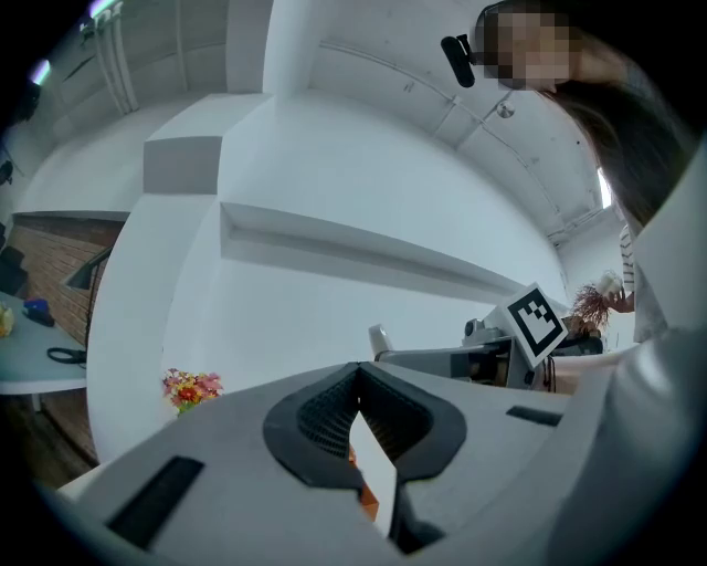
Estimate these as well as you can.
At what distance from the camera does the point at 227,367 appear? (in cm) 46.2
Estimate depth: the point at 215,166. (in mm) 393
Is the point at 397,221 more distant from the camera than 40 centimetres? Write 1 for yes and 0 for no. 1
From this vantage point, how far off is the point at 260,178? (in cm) 55.2
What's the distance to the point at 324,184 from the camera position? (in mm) 637
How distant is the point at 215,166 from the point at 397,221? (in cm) 72.2
